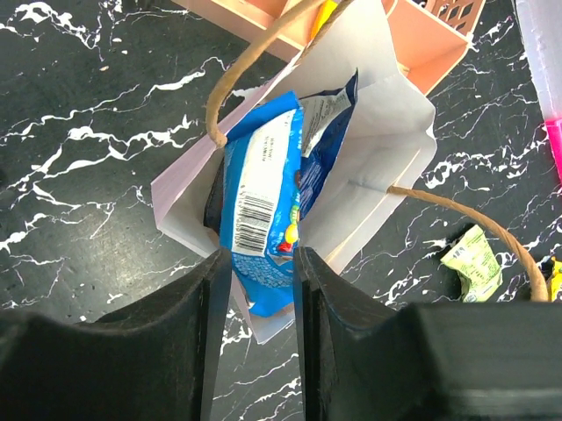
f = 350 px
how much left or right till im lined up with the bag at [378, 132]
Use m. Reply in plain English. It's 0.070 meters to the right.
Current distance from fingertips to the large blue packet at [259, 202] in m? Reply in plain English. I estimate 0.033 meters.
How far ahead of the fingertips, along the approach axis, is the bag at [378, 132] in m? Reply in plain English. Approx. 0.093 meters.
